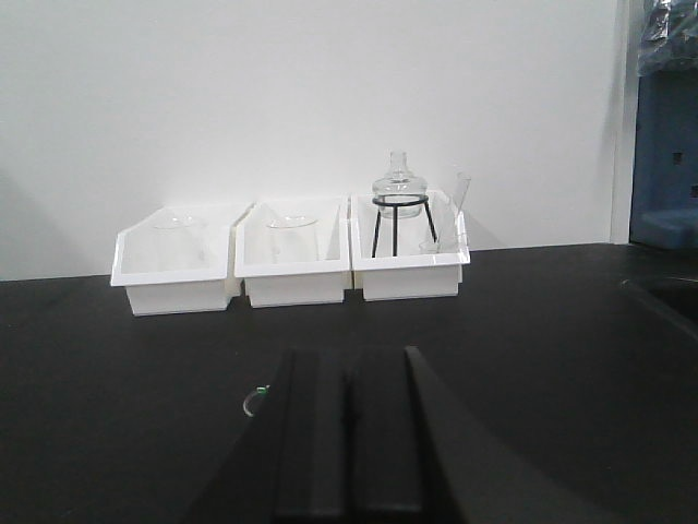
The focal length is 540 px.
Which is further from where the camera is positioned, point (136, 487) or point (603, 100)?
point (603, 100)

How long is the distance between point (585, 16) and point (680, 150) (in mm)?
256

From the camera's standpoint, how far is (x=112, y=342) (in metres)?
0.664

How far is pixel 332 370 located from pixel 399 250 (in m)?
0.649

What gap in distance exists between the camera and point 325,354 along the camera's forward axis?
0.598 meters

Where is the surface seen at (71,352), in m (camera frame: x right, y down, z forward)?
(-0.327, 0.128, 0.645)

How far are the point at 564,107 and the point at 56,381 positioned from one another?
0.804 meters

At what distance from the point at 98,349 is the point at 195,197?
0.337 m

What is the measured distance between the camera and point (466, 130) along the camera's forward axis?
0.879m

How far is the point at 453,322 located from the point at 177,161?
52.9cm

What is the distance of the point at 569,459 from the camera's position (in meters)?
0.403

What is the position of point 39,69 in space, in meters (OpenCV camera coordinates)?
(-0.483, -0.275, 0.855)

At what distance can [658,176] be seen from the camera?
2.844ft

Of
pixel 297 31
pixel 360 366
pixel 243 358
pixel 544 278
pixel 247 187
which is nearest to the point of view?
pixel 360 366

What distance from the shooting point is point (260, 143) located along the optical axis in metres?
0.885

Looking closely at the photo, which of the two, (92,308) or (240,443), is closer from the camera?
(240,443)

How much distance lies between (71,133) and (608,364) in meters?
0.839

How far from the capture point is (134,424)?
1.598 feet

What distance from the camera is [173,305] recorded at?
73.3 centimetres

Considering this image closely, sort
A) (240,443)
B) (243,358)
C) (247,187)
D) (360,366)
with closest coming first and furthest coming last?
(240,443), (360,366), (243,358), (247,187)

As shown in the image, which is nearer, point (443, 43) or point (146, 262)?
point (146, 262)

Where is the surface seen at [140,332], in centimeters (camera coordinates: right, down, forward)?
(-26.3, 11.2, 68.8)

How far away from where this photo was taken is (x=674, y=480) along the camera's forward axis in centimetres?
37.4
